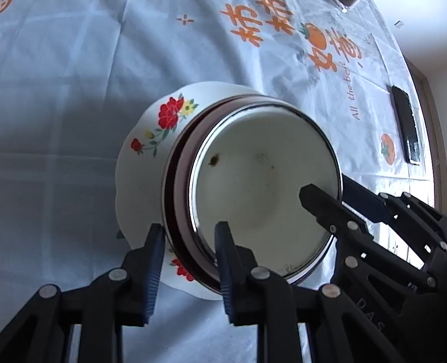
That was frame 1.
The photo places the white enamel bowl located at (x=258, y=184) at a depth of 0.176 m.
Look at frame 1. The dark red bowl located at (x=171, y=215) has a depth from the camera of 0.113 m.
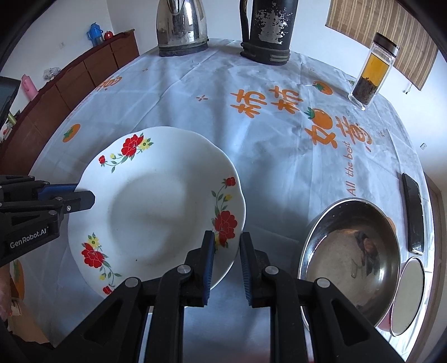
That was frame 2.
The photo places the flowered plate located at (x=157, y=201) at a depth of 0.163 m.
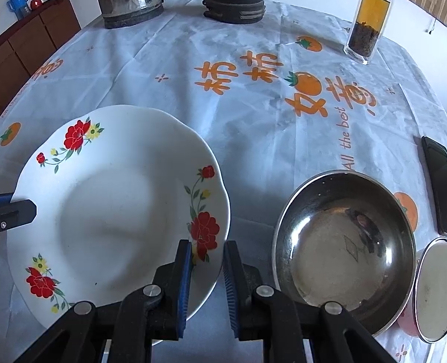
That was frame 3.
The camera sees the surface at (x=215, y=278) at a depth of 0.116 m.
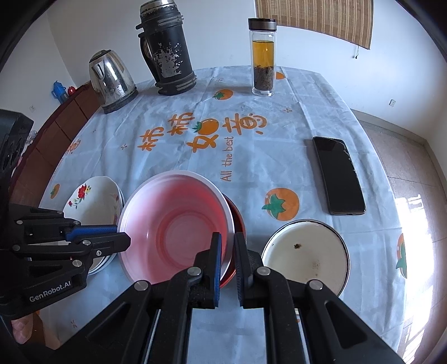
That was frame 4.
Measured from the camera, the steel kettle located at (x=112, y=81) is 0.406 m away.
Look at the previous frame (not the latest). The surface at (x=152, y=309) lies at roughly 0.068 m from the camera.
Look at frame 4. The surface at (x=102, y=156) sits 0.349 m from the camera.
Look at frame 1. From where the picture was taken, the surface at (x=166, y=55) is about 0.219 m away.
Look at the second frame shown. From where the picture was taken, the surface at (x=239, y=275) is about 0.147 m away.
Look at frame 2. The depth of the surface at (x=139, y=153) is 0.165 m.
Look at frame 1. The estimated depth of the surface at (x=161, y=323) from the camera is 0.187 m.
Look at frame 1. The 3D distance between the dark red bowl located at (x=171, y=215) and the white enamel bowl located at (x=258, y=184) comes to 0.083 m.
